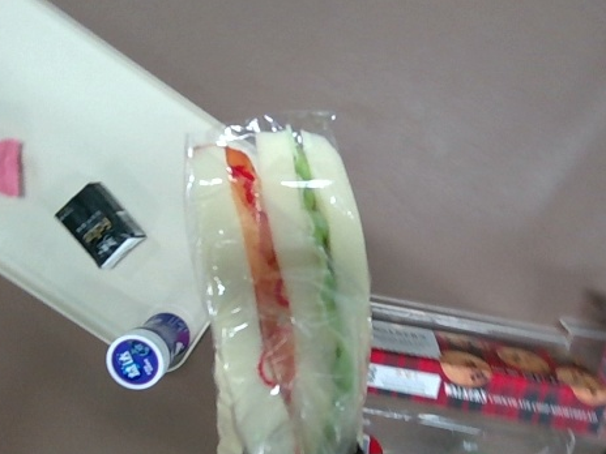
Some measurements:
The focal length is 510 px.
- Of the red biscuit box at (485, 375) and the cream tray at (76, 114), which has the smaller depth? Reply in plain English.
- The red biscuit box, by the look of it.
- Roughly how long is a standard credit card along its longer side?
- About 8.6 cm
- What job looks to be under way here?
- Picking up and moving packaged food
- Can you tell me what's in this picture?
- A plastic-wrapped sandwich fills the middle of the view, with a pale tray, a small black packet, a white and purple container and a red plaid package around it.
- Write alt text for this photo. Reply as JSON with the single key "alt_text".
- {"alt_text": "A sandwich in clear wrapping held up close to the camera, with a pale tray and a red package of cookies behind it."}
